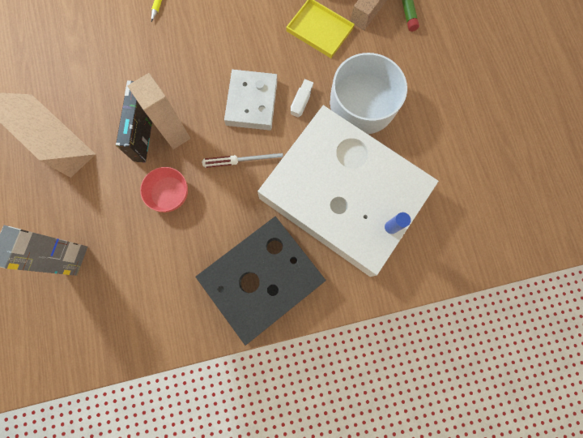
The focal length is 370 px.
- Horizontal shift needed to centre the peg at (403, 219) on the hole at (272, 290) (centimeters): 19
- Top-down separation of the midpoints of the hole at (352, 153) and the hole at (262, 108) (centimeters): 16
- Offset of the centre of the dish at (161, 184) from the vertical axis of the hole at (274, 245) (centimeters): 18
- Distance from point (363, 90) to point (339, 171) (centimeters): 16
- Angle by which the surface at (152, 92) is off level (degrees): 0
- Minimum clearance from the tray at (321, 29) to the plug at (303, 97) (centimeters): 6
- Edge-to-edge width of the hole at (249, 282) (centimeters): 3
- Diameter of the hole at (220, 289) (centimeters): 1
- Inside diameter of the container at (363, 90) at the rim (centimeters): 10
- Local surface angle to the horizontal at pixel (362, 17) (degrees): 90
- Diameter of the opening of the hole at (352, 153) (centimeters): 5
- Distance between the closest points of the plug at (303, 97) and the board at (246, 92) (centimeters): 3
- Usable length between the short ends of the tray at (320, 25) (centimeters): 9
